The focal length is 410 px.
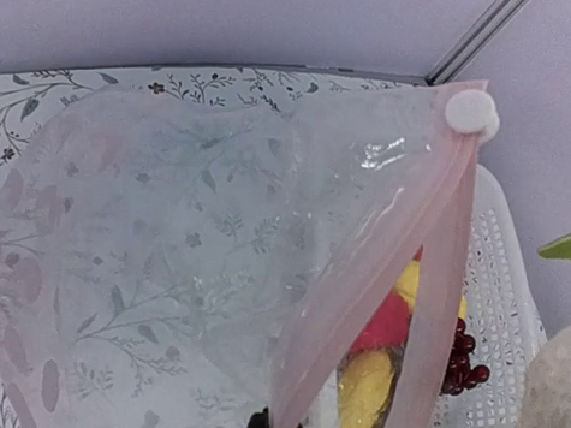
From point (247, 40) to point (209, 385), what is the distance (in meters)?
0.419

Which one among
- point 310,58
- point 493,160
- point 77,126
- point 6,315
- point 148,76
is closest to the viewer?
point 6,315

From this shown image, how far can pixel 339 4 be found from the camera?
499mm

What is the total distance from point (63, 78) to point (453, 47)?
0.639 metres

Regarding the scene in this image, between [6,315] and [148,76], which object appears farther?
[148,76]

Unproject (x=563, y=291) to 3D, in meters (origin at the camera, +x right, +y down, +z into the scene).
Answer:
(0.459, 0.125, 0.563)

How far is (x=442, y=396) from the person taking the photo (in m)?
0.415

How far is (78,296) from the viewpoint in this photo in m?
0.320

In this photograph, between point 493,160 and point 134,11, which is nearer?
point 134,11

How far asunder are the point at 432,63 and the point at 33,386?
2.521 ft

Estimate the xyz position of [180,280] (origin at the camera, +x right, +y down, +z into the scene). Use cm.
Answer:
(-9.6, 6.1, 36.6)

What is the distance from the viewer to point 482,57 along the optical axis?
0.651 meters

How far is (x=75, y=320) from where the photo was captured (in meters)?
0.309

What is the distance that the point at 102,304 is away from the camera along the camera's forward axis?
325mm

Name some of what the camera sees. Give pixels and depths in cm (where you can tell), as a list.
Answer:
- bag (168, 286): 35.9 cm
- white slider (471, 112)

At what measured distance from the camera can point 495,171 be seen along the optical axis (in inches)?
26.26

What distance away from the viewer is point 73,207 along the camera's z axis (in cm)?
35.2

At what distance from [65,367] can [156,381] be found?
0.079m
